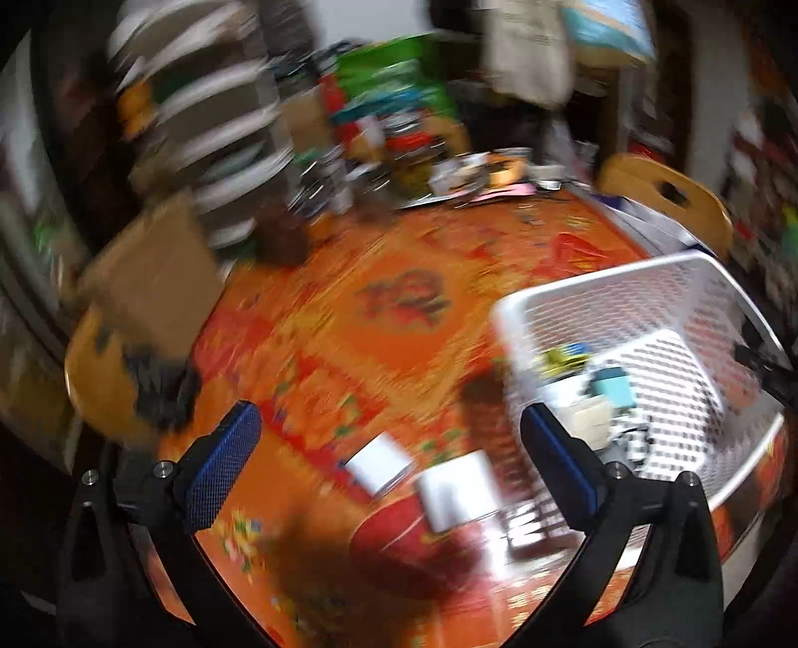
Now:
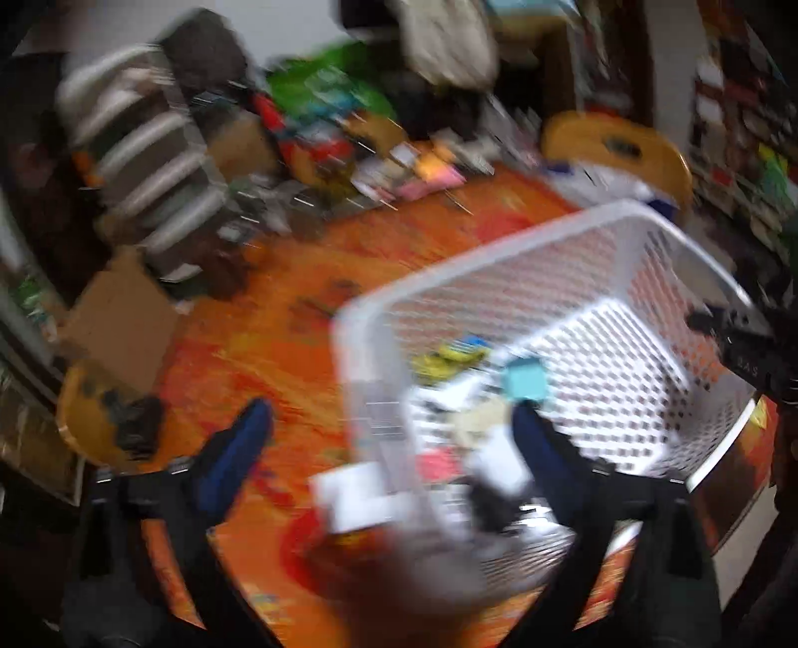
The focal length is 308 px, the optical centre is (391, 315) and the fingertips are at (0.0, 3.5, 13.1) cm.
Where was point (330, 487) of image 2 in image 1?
[442, 484]
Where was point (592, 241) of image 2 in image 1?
[670, 278]
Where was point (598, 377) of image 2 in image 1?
[660, 392]
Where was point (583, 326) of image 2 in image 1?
[650, 348]
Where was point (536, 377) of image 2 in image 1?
[625, 386]
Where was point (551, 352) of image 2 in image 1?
[629, 366]
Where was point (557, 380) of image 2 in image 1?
[632, 390]
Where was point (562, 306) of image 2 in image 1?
[638, 329]
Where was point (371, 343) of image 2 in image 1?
[520, 338]
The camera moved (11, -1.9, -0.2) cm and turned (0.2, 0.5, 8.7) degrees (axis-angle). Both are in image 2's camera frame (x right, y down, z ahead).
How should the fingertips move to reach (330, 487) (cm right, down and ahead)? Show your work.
In image 1: (442, 484)
Lens distortion: too large to triangulate
Depth by eye ≈ 23.9 cm
Right of the camera ≈ -5.4 cm
Down from the camera ≈ 15.3 cm
Offset = (right, down, depth) − fingertips = (-5.4, 15.3, 23.9) − (0.0, 3.5, 13.1) = (-5.4, 11.8, 10.8) cm
Between the fingers? no
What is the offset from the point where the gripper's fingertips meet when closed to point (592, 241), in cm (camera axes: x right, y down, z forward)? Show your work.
In image 1: (670, 278)
Lens distortion: too large to triangulate
Depth by eye ≈ 23.6 cm
Right of the camera ≈ 18.8 cm
Down from the camera ≈ -6.9 cm
Offset = (right, down, depth) − fingertips = (18.8, -6.9, 23.6) − (0.0, 3.5, 13.1) = (18.8, -10.4, 10.5) cm
Between the fingers? no
